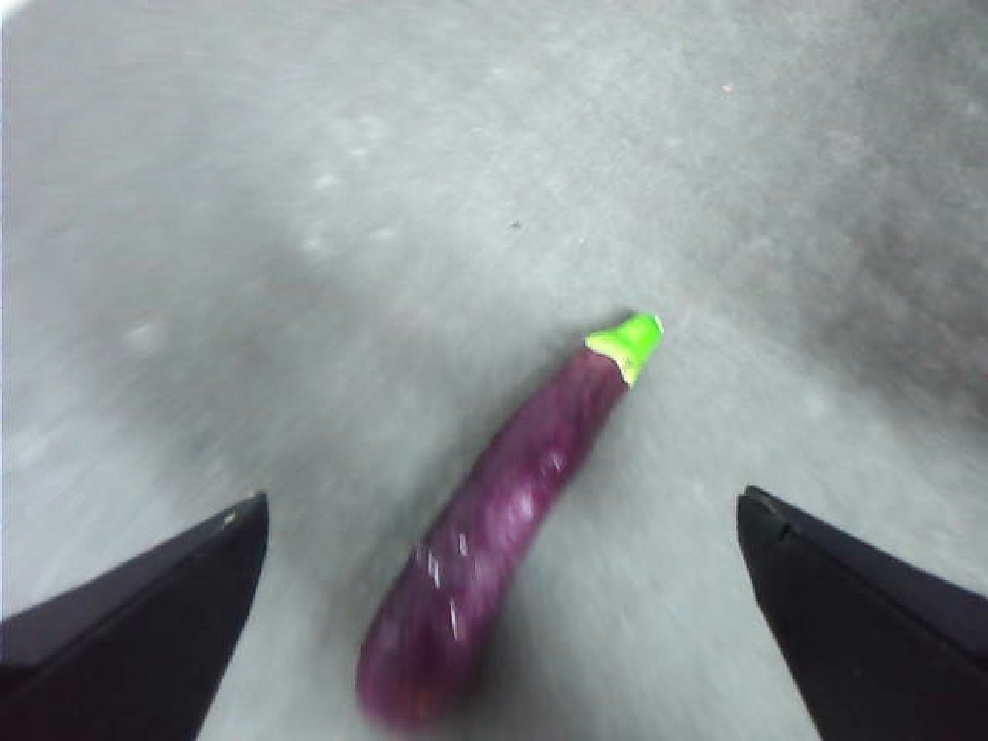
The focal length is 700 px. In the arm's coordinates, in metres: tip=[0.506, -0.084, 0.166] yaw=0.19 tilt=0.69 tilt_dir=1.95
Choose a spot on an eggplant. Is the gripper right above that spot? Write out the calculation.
Eggplant: pixel (494, 533)
Where the gripper would land: (566, 558)
Offset right in the image: about -0.022 m
Offset up in the image: about 0.006 m
Image right, in the arm's axes = (cos(yaw), sin(yaw)) = (cos(0.19), sin(0.19)) = (0.982, 0.189)
Image up, in the arm's axes = (-sin(yaw), cos(yaw)) = (-0.189, 0.982)
Move = offset right * image right + offset up * image up = -0.022 * (0.982, 0.189) + 0.006 * (-0.189, 0.982) = (-0.023, 0.002) m
Goal = tip + move = (0.506, -0.084) + (-0.023, 0.002) = (0.483, -0.082) m
Length of the move = sqrt((-0.023)^2 + 0.002^2) = 0.023 m
Lined up (within 0.02 m)? 0.023 >= 0.02, so no
